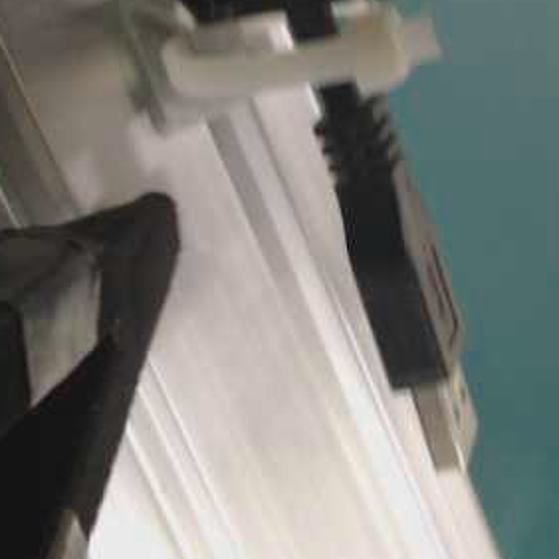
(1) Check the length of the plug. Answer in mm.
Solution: 37 mm.
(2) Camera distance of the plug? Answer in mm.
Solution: 145 mm.
